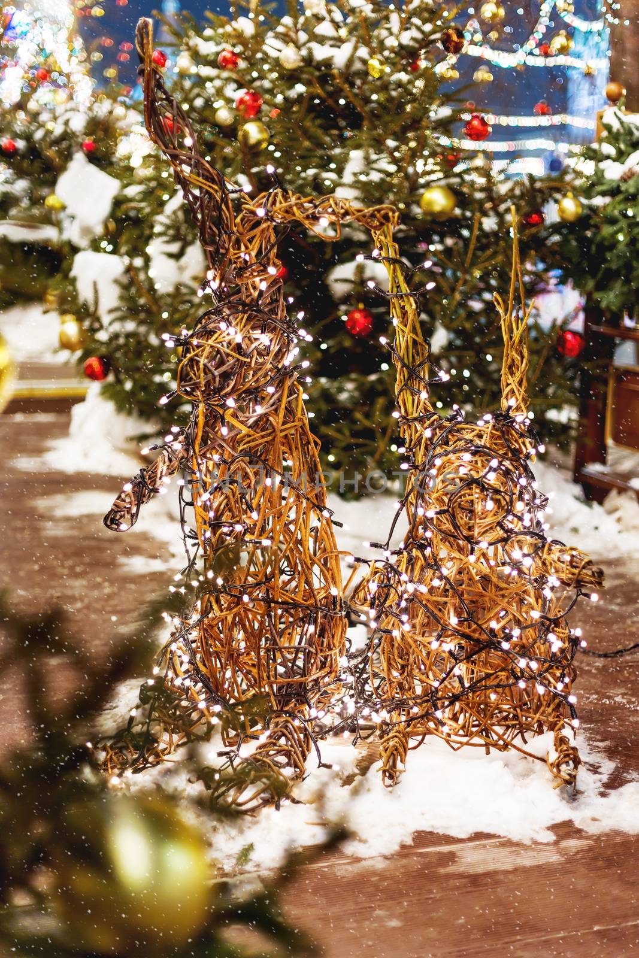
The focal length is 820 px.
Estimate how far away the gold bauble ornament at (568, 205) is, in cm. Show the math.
Edges: (569, 192), (569, 222)
Real size ≈ 14.5 cm
Size in the image = 222 − 192 = 30 px
Distance from the camera = focal length × real size ÷ size in the image = 820 × 14.5 ÷ 30 = 396.3 cm
